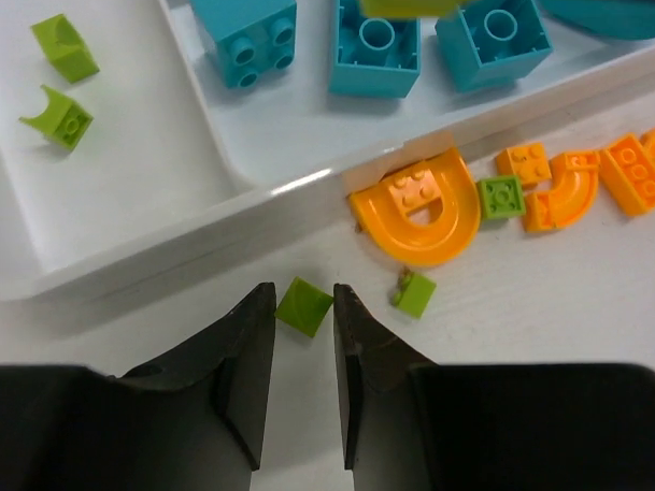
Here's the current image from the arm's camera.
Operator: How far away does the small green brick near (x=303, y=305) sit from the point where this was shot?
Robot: Roughly 15.0 centimetres from the viewpoint.
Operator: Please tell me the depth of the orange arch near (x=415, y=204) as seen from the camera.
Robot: I'd say 16.3 centimetres.
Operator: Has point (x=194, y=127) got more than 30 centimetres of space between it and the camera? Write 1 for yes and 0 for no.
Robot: 0
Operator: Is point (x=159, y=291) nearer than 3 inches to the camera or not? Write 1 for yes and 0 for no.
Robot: 0
